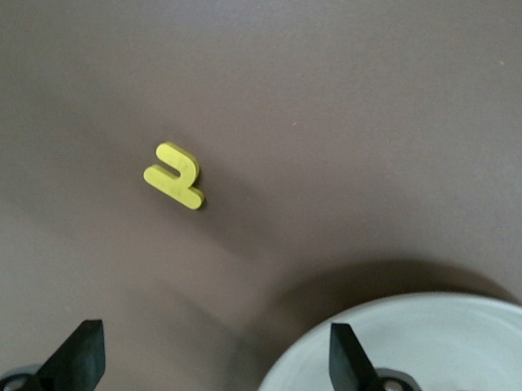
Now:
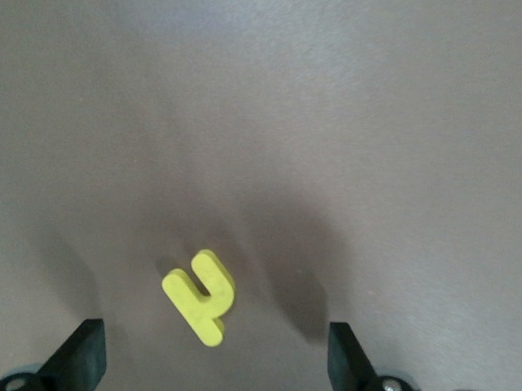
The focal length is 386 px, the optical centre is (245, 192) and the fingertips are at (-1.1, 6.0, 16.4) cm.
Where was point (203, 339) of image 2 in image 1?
[188, 205]
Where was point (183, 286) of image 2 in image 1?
[159, 174]
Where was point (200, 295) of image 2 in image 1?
[174, 176]
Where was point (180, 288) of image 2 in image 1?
[157, 176]
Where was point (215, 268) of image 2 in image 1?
[174, 151]
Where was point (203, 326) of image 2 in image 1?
[185, 196]
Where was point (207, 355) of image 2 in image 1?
[195, 219]
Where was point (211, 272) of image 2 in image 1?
[172, 154]
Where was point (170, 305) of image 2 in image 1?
[155, 190]
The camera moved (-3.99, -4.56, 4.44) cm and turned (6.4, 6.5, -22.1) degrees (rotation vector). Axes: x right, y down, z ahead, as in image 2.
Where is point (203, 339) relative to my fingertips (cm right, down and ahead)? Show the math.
Match in image 1: (188, 205)
Lens distortion: small
Corrected for the turn = (188, 205) rotated by (-6.4, -6.5, 22.1) degrees = (134, 217)
Disparity in y = 217 − 339 = -122 px
Pixels from centre = 217 − 192 = 25 px
Depth = (focal length × move down − pixels from centre × move ahead) ÷ disparity = (386 × (-4.56) − 25 × 4.44) ÷ (-122) = (-1760.16 − 111) ÷ (-122) = -1871.16 ÷ (-122) = 15.3 cm
Right of the camera = (x − centre x) × depth ÷ focal length = (203 − 245) × 15.3 ÷ 386 = -1.7 cm
Down from the camera = (y − centre y) × depth ÷ focal length = (339 − 192) × 15.3 ÷ 386 = 5.8 cm
From the fingertips = (right, down, depth) − fingertips = (-1.7, 5.8, 15.3) − (-1.1, 6.0, 16.4) = (-0.6, -0.2, -1.1) cm
Between the fingers? yes
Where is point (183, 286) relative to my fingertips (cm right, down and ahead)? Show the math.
Match in image 1: (159, 174)
Lens distortion: small
Corrected for the turn = (159, 174) rotated by (-6.4, -6.5, 22.1) degrees = (118, 176)
Disparity in y = 176 − 286 = -110 px
Pixels from centre = 176 − 192 = -16 px
Depth = (focal length × move down − pixels from centre × move ahead) ÷ disparity = (386 × (-4.56) − (-16) × 4.44) ÷ (-110) = (-1760.16 − (-71.04)) ÷ (-110) = -1689.12 ÷ (-110) = 15.4 cm
Right of the camera = (x − centre x) × depth ÷ focal length = (183 − 245) × 15.4 ÷ 386 = -2.5 cm
Down from the camera = (y − centre y) × depth ÷ focal length = (286 − 192) × 15.4 ÷ 386 = 3.8 cm
From the fingertips = (right, down, depth) − fingertips = (-2.5, 3.8, 15.4) − (-1.1, 6.0, 16.4) = (-1.4, -2.2, -1.0) cm
Between the fingers? no
